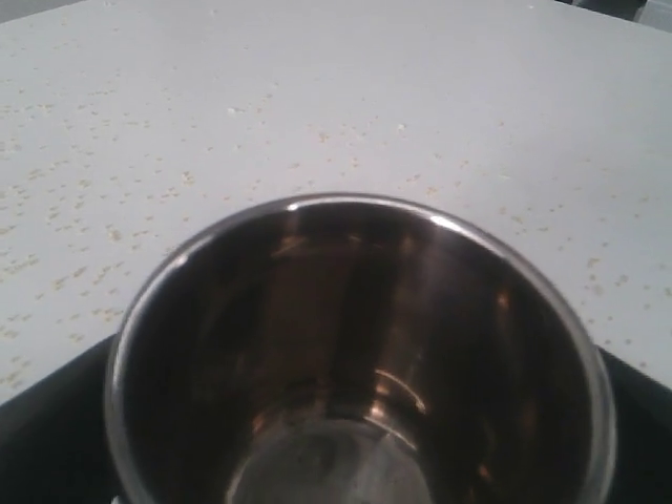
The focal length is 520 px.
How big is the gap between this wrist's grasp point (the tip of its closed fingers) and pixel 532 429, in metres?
0.042

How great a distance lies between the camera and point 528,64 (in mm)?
330

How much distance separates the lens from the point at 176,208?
20.6 centimetres

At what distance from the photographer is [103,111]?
254 mm

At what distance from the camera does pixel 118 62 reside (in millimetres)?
293

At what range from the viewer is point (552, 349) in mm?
107

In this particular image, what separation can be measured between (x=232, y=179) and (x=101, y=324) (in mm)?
84

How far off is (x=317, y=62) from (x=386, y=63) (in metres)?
0.043

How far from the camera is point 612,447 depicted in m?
0.090

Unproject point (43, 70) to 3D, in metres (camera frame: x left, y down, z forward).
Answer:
(0.155, -0.084, 0.279)

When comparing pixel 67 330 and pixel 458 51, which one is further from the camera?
pixel 458 51

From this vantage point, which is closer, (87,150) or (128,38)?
(87,150)

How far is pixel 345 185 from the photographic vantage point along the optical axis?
22.6 centimetres

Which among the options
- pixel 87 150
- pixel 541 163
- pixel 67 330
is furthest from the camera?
pixel 541 163

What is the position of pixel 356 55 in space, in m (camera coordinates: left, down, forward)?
(-0.014, -0.108, 0.324)

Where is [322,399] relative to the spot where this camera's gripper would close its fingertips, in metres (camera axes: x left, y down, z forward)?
(0.005, 0.013, 0.016)

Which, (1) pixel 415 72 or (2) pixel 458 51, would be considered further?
(2) pixel 458 51

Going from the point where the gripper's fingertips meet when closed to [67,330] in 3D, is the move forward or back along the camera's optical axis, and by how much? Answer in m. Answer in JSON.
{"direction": "forward", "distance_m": 0.041}

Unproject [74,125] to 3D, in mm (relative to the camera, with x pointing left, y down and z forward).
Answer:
(121, -48, 243)

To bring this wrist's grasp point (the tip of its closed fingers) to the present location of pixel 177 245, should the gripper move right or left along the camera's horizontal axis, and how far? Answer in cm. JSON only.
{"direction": "left", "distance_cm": 5.9}

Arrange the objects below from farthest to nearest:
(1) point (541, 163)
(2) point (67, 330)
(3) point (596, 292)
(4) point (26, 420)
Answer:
(1) point (541, 163), (3) point (596, 292), (2) point (67, 330), (4) point (26, 420)

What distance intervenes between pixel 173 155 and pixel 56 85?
0.296 ft

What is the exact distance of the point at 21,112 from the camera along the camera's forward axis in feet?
0.812

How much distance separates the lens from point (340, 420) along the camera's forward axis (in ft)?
0.443

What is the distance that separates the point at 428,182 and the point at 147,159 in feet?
0.410

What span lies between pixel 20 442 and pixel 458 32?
0.358 metres

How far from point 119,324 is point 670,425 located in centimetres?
14.6
